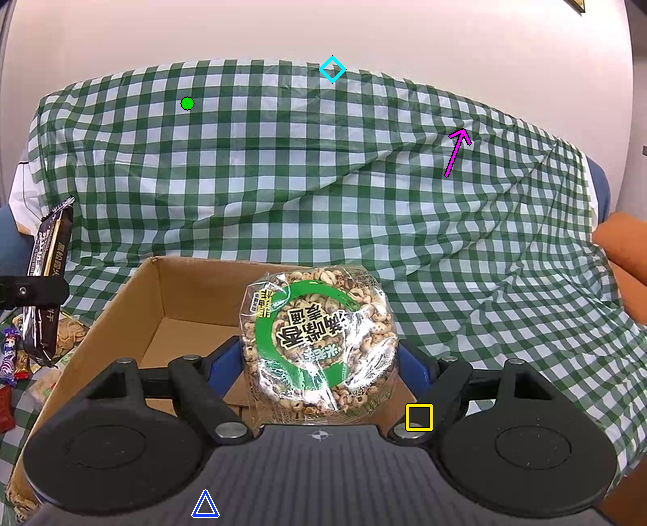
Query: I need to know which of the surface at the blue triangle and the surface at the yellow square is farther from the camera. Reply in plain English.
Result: Comparing the surface at the yellow square and the surface at the blue triangle, the more distant object is the surface at the yellow square.
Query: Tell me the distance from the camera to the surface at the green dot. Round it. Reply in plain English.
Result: In camera coordinates, the surface at the green dot has a depth of 51 cm.
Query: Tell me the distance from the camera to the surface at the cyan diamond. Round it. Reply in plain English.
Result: In this image, the depth of the surface at the cyan diamond is roughly 56 cm.
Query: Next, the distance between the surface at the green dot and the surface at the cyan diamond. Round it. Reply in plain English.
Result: Measured point to point, the surface at the green dot and the surface at the cyan diamond are 32 cm apart.
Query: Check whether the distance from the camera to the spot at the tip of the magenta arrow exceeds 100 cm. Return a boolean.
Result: false
